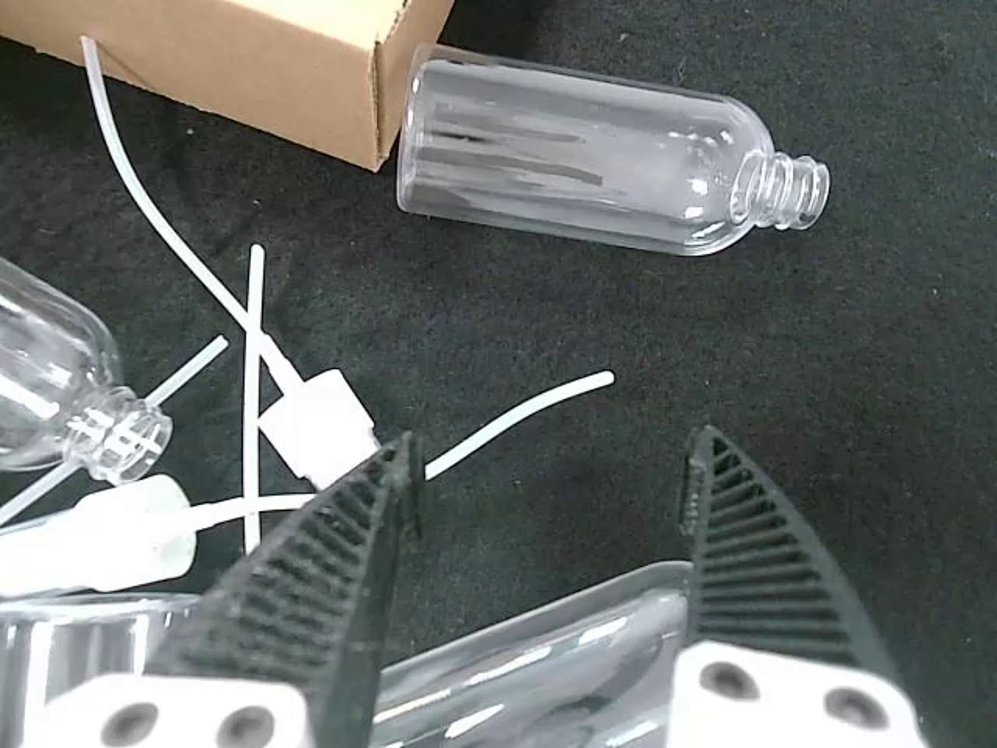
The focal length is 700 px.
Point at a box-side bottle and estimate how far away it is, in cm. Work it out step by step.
Position in the image: (575, 150)
Opposite edges: (402, 126), (827, 197)
Span in the image = sqrt((827 - 402)**2 + (197 - 126)**2) = 431 px
Physical span ~ 11.2 cm
Depth = focal length * physical span / span in the image = 700 * 11.2 / 431 = 18.2 cm
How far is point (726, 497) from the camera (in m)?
0.114
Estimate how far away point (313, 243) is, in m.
0.199
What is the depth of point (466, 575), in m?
0.179
